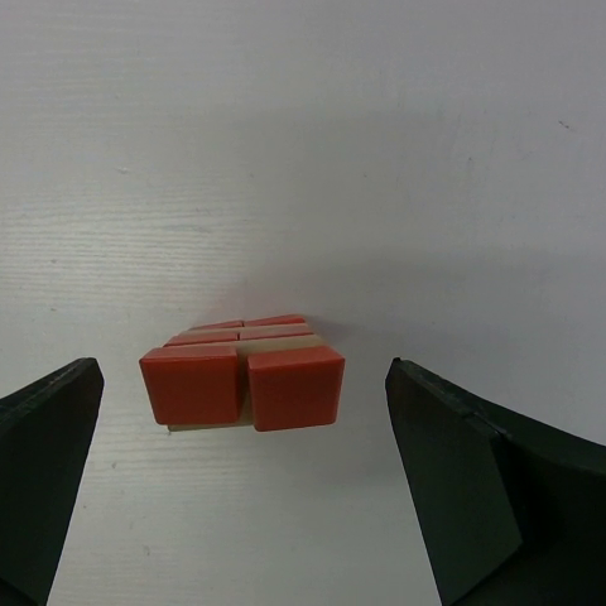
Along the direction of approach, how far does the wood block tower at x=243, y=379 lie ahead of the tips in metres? About 0.007 m
